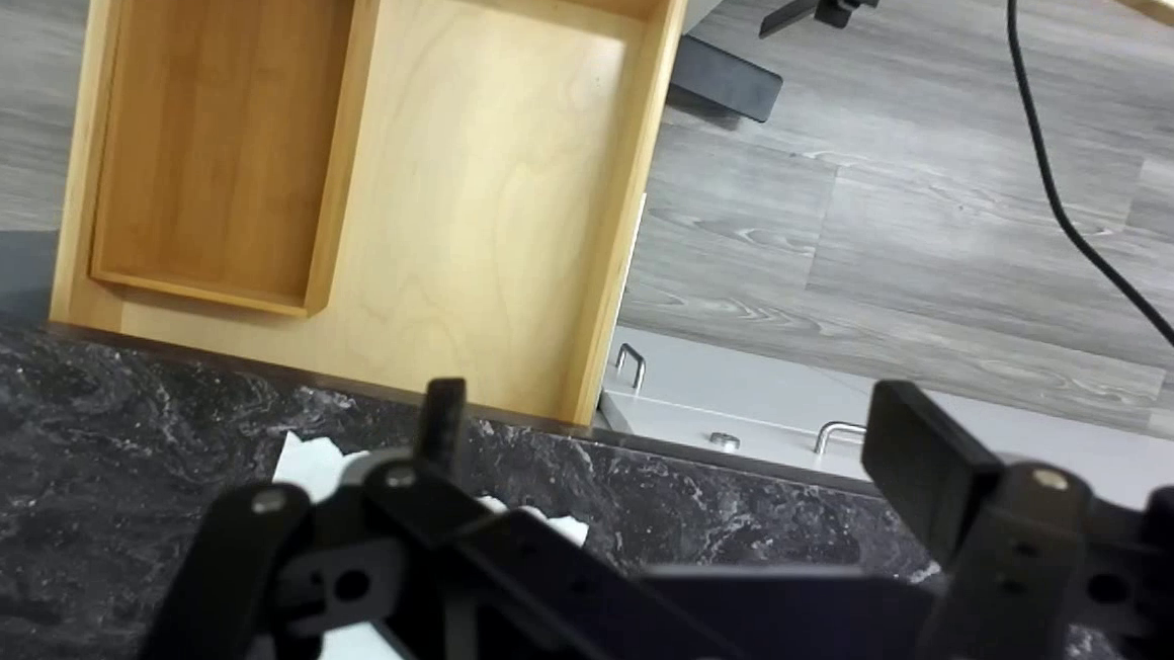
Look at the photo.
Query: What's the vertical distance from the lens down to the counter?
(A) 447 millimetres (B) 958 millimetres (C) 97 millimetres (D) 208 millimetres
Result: A
